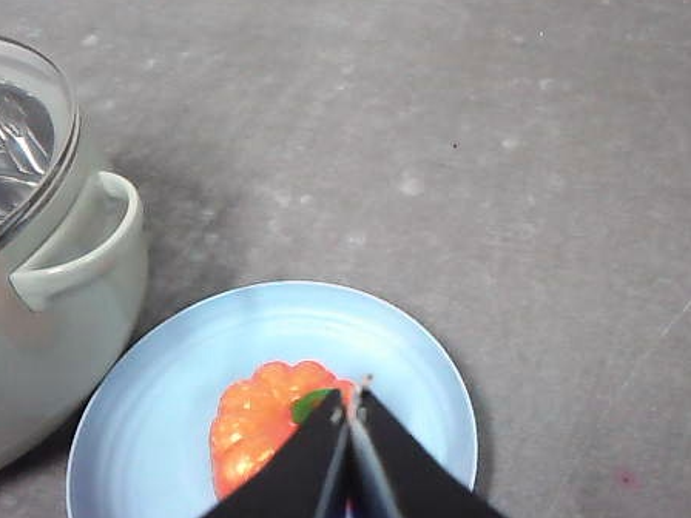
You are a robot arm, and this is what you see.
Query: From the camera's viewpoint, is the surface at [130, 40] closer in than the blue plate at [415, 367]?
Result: No
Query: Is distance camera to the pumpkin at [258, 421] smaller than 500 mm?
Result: Yes
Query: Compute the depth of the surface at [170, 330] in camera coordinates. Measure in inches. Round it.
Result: About 16 in from the camera.
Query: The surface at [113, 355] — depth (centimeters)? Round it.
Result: Roughly 37 cm from the viewpoint.
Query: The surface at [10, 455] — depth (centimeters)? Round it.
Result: 34 cm, roughly.
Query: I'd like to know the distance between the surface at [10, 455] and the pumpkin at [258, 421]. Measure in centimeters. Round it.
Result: They're about 13 cm apart.
